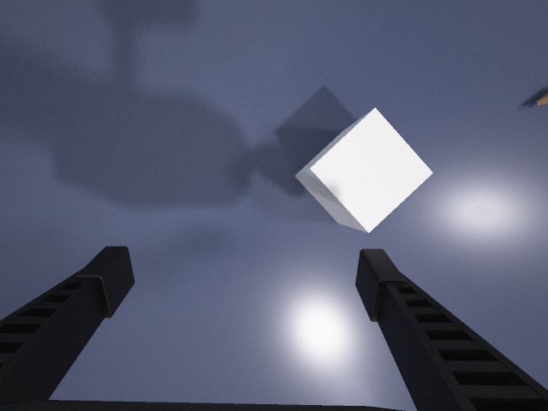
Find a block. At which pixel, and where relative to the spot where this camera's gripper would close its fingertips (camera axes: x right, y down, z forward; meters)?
[364,173], offset (0.059, -0.043, 0.024)

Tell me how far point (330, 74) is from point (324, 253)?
0.401ft

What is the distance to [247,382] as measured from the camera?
0.201 m

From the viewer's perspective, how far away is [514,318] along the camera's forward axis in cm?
21.4

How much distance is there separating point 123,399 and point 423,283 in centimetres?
22.3

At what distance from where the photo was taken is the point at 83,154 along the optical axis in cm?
18.8

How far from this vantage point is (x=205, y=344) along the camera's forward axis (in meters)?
0.198

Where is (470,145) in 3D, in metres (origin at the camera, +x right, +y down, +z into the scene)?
(0.137, -0.042, 0.208)

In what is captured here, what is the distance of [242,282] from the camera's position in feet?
0.652

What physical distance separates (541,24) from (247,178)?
231 mm

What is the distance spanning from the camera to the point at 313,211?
20.1cm

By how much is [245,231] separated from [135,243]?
7.4 centimetres

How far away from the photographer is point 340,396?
0.206 metres

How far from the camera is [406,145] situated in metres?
0.150

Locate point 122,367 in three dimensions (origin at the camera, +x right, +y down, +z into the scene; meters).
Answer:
(-0.104, 0.111, 0.194)
